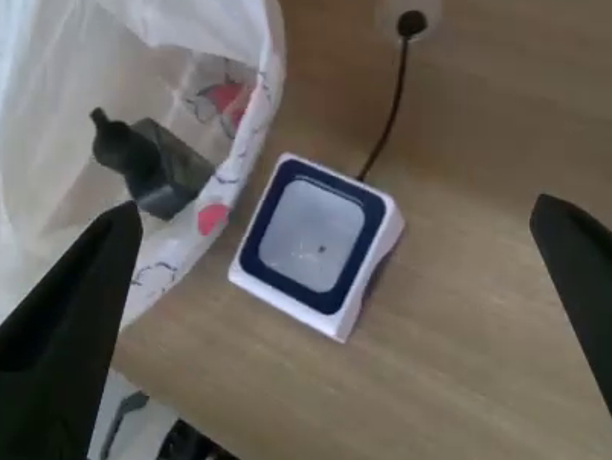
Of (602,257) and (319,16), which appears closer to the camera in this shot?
(602,257)

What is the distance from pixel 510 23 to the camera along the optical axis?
0.406 metres

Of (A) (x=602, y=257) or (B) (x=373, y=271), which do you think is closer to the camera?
(A) (x=602, y=257)

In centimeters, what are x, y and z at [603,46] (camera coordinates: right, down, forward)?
(22.5, -13.8, 38.1)

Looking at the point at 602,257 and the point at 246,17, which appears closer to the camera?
the point at 602,257

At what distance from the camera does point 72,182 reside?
0.456m

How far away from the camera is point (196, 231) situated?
1.178 feet

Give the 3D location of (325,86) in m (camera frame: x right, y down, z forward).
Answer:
(0.017, -0.124, 0.434)

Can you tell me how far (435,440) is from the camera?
339mm

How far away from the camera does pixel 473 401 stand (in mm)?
340

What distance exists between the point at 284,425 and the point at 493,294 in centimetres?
17.9

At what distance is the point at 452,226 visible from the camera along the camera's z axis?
1.230ft

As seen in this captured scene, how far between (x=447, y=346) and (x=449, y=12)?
274 millimetres

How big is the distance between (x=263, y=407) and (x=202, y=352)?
0.218 ft

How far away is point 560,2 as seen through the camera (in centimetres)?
39.7

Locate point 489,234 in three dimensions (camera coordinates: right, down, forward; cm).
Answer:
(13.4, 0.3, 36.7)

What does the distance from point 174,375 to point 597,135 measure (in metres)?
0.369

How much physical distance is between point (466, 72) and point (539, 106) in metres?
0.063

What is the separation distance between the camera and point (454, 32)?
1.369ft

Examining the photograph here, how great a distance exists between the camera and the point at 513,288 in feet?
1.159

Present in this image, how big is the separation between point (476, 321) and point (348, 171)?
5.95 inches
